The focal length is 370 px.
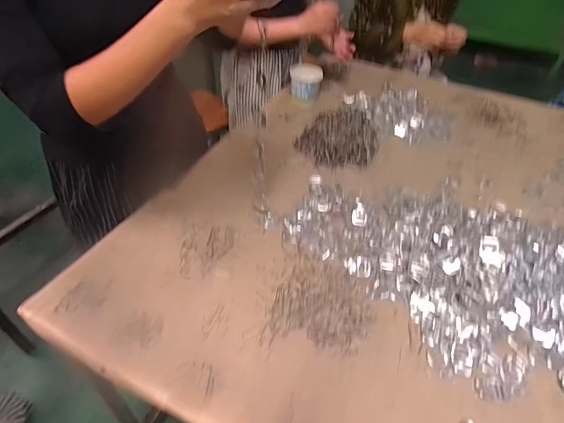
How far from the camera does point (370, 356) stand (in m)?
0.54

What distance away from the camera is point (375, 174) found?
0.87 meters

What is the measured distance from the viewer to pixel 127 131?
0.64 meters

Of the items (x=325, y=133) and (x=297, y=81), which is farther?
(x=297, y=81)

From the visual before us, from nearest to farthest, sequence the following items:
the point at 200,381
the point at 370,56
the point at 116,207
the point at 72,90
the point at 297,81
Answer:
the point at 72,90, the point at 200,381, the point at 116,207, the point at 297,81, the point at 370,56

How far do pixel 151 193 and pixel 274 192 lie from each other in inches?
9.72

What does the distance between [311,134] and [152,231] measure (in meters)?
0.42

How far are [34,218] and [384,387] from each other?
4.571 ft

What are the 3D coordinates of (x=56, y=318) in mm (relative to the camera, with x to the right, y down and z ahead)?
(-337, 160, 551)

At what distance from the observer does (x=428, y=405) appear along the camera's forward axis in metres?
0.49

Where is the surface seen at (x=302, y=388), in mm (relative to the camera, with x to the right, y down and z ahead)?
(28, 241, 505)

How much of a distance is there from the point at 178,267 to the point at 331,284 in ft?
0.86

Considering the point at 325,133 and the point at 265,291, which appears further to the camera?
the point at 325,133

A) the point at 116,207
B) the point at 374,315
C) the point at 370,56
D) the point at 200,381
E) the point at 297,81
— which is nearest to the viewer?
the point at 200,381

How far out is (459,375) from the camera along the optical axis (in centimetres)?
51.9

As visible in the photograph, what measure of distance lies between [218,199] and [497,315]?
53.8 centimetres

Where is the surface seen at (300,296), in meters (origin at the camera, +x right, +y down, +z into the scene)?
(0.031, 0.139, 0.603)

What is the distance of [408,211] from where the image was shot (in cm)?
73.5

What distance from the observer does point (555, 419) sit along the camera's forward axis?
1.579 feet

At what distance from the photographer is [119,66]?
448mm

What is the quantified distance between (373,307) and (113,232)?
481mm

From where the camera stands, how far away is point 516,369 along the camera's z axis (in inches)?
20.76
